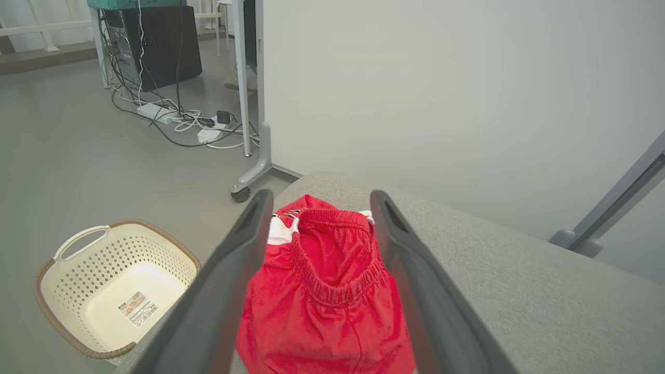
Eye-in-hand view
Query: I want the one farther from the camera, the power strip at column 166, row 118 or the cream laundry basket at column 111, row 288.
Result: The power strip.
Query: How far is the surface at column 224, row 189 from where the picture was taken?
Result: 997 millimeters.
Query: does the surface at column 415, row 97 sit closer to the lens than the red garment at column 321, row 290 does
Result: No.
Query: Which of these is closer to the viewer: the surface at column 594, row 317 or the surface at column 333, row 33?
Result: The surface at column 594, row 317.
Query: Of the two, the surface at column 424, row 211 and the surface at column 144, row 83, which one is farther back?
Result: The surface at column 144, row 83.
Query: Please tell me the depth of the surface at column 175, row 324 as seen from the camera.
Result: 55 millimeters.
